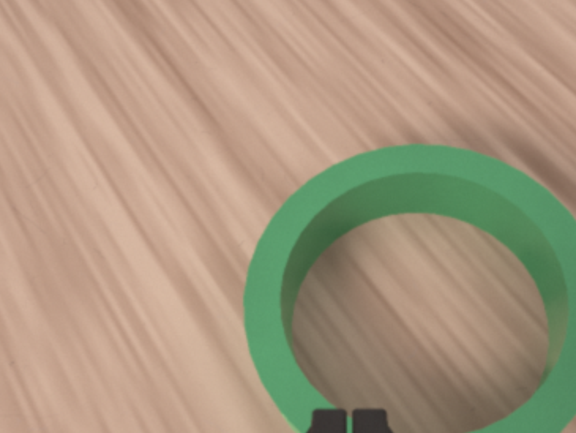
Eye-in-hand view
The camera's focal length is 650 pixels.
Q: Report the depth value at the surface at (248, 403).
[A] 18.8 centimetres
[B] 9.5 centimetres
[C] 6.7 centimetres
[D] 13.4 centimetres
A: [A] 18.8 centimetres
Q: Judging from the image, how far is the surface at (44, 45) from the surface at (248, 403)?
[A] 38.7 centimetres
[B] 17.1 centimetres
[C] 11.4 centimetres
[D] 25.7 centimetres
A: [B] 17.1 centimetres
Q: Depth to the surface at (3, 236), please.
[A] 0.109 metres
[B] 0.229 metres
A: [B] 0.229 metres
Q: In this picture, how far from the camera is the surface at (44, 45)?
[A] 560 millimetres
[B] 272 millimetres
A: [B] 272 millimetres
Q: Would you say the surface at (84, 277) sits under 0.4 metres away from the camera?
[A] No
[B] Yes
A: [B] Yes
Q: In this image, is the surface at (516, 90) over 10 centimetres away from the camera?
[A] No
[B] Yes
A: [B] Yes
